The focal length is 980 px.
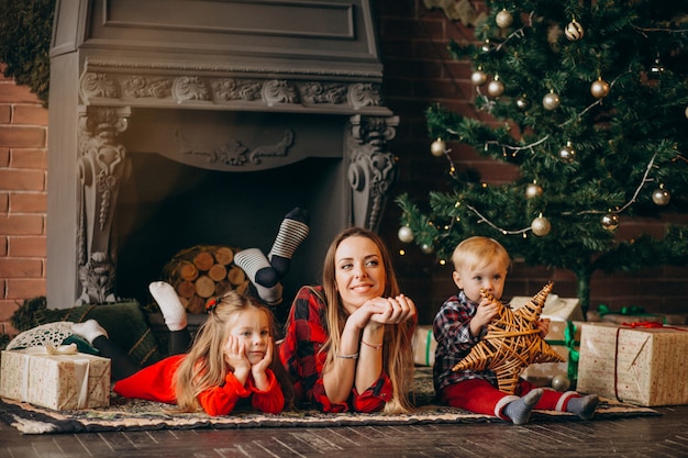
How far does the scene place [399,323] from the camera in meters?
2.91

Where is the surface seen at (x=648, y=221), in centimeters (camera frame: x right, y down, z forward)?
(161, -4, 516)

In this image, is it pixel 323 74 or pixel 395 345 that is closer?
pixel 395 345

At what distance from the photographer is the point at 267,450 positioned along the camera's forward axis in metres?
2.46

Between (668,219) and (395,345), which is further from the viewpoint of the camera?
(668,219)

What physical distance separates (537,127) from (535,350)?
1298mm

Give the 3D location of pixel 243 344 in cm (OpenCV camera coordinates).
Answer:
(-30, 34, 290)

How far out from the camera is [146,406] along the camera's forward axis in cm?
309

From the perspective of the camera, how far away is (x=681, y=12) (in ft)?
13.6

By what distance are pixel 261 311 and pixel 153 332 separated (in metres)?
1.11

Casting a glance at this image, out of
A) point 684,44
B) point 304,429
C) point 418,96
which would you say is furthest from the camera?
point 418,96

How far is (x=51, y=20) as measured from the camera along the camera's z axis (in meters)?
4.31

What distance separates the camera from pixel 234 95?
4.00 metres

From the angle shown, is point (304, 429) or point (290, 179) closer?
point (304, 429)

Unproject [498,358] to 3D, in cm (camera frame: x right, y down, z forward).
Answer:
(48, 41, 305)

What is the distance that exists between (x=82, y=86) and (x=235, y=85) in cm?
61

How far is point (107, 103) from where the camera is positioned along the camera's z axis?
12.5 feet

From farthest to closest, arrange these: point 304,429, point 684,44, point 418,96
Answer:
1. point 418,96
2. point 684,44
3. point 304,429

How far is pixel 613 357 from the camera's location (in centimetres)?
344

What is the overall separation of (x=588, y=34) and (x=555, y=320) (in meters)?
1.15

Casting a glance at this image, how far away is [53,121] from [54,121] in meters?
0.01

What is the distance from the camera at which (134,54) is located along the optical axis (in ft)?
12.8

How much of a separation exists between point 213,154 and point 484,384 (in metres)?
1.57
